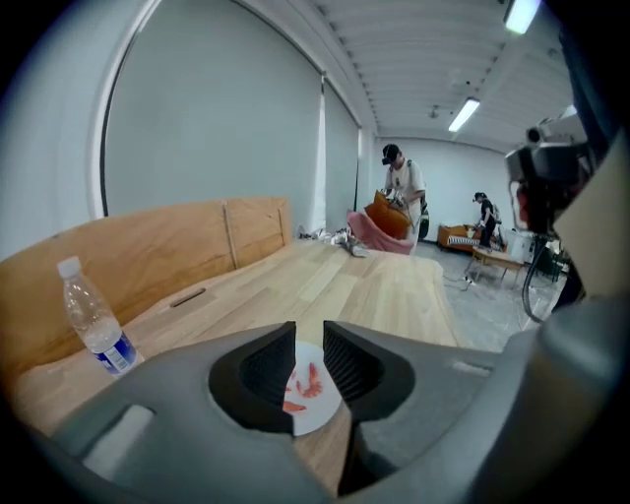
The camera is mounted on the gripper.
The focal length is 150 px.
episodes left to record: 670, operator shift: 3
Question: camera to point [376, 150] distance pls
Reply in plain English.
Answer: The depth of point [376, 150] is 3.41 m.

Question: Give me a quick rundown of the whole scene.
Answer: A gripper is over a light wooden table, with a white plate holding pinkish-orange pieces between its fingers and a clear plastic bottle off to the left. A person in a white top and dark cap stands past the far end of the table by a pink chair, holding something orange-brown. Another person in dark clothes is further back in the room, which has pale walls and ceiling lights.

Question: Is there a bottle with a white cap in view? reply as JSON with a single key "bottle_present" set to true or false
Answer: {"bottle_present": true}

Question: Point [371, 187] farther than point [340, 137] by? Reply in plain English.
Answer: Along the optical axis, point [371, 187] lies beyond point [340, 137] by 1.26 m.

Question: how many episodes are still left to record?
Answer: There are 670 episodes left to record.

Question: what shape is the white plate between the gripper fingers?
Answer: The plate is round.

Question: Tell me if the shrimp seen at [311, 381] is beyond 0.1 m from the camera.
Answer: Yes.

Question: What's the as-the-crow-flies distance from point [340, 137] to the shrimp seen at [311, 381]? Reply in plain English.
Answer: The vector from point [340, 137] to the shrimp seen at [311, 381] has a length of 2.67 m.

